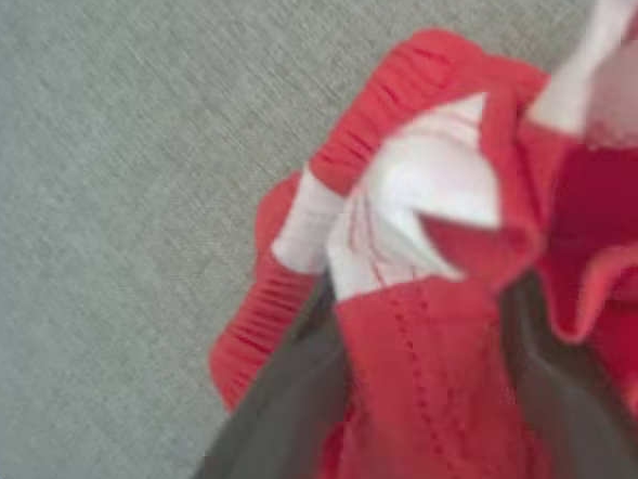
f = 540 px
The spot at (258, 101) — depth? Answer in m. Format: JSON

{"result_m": 0.132}

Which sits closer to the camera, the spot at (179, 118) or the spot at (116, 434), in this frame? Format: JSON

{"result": "spot at (179, 118)"}

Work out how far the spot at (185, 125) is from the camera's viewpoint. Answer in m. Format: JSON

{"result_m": 0.140}

